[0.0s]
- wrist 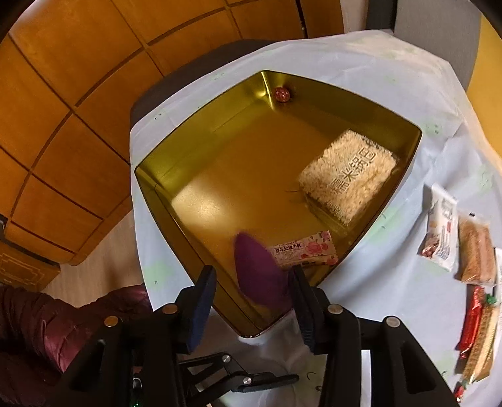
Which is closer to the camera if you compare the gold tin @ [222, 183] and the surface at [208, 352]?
Out of the gold tin @ [222, 183] and the surface at [208, 352], closest to the camera is the surface at [208, 352].
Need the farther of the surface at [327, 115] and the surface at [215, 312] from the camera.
In terms of distance to the camera, between the surface at [327, 115] and the surface at [215, 312] the larger belongs to the surface at [327, 115].
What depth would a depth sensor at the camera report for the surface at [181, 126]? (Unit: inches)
In this image, the depth of the surface at [181, 126] is roughly 11.4 inches.
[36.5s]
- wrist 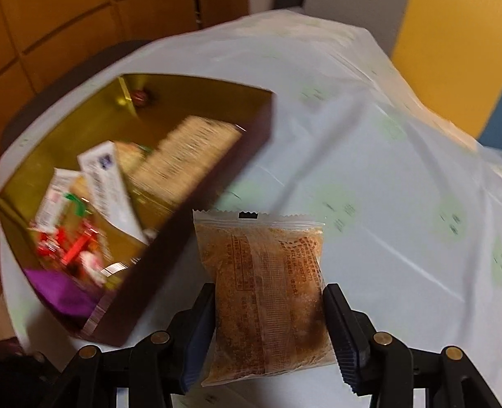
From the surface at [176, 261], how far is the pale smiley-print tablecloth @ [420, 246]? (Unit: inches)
Going straight from the surface at [176, 261] to the pale smiley-print tablecloth @ [420, 246] covers 8.6 inches.
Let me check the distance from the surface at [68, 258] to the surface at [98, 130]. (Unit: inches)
Going straight from the surface at [68, 258] to the surface at [98, 130] covers 8.9 inches.
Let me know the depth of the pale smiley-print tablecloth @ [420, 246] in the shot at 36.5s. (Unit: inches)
Relative to the camera, the pale smiley-print tablecloth @ [420, 246] in the shot at 36.5s sits at a depth of 7.7 inches.
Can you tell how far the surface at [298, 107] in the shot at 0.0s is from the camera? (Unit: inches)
Seen from the camera, the surface at [298, 107] in the shot at 0.0s lies at a depth of 12.0 inches.
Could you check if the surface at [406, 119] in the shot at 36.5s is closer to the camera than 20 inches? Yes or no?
yes
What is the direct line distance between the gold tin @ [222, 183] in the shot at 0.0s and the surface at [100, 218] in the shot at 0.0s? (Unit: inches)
The Euclidean distance from the gold tin @ [222, 183] in the shot at 0.0s to the surface at [100, 218] in the shot at 0.0s measures 44.4 inches.
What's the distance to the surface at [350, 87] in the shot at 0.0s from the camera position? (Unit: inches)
Looking through the camera, the surface at [350, 87] in the shot at 0.0s is about 11.6 inches away.
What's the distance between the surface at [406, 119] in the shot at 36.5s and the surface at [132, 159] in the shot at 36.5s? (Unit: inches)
A string stretched from the surface at [406, 119] in the shot at 36.5s to the surface at [132, 159] in the shot at 36.5s would measure 13.7 inches.
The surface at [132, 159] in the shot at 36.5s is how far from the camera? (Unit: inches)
The surface at [132, 159] in the shot at 36.5s lies at roughly 9.8 inches from the camera.
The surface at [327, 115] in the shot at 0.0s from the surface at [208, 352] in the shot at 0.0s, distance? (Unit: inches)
The surface at [208, 352] in the shot at 0.0s lies at a distance from the surface at [327, 115] in the shot at 0.0s of about 13.9 inches.
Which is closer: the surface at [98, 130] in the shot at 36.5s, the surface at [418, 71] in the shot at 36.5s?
Looking at the surface at [98, 130] in the shot at 36.5s and the surface at [418, 71] in the shot at 36.5s, the camera sits closer to the surface at [98, 130] in the shot at 36.5s.
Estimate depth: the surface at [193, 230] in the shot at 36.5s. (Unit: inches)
The surface at [193, 230] in the shot at 36.5s has a depth from the camera of 8.3 inches.
